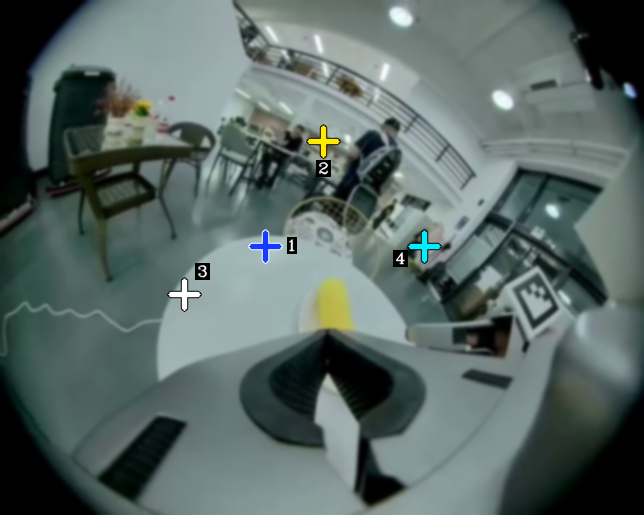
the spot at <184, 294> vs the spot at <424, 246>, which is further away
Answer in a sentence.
Of the spot at <184, 294> and the spot at <424, 246>, the more remote from the camera is the spot at <424, 246>.
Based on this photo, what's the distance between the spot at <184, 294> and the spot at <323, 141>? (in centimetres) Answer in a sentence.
The direct distance between the spot at <184, 294> and the spot at <323, 141> works out to 513 centimetres.
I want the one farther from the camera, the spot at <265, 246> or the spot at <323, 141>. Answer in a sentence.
Of the spot at <265, 246> and the spot at <323, 141>, the one with the larger depth is the spot at <323, 141>.
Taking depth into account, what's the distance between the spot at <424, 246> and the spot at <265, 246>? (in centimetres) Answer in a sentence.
The real-world distance between the spot at <424, 246> and the spot at <265, 246> is approximately 475 centimetres.
